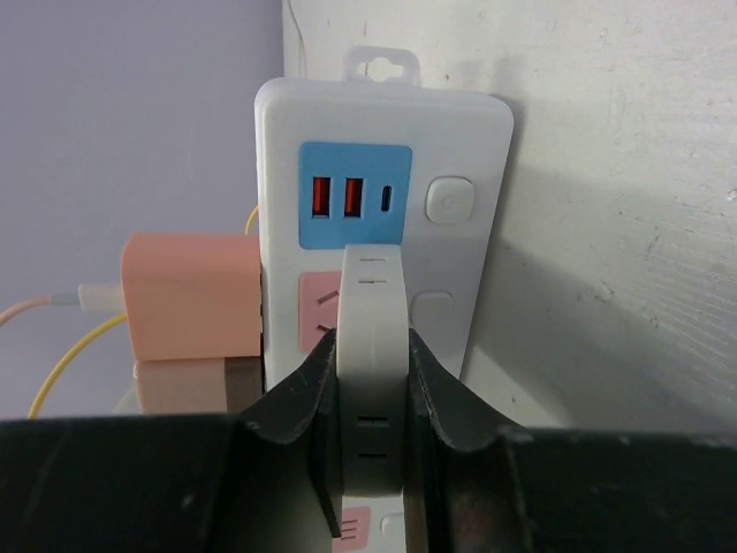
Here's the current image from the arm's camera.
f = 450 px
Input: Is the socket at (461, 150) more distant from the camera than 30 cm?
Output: No
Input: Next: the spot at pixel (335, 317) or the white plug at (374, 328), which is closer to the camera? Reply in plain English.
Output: It looks like the white plug at (374, 328) is nearer.
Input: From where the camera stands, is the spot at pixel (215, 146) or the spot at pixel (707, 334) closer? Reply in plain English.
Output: Closer: the spot at pixel (707, 334)
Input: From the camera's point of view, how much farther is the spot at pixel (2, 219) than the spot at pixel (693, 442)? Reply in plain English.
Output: 49.5 cm behind.
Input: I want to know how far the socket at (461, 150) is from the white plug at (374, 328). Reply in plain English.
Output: 6.6 cm
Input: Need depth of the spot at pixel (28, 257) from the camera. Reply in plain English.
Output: About 55.2 cm from the camera.
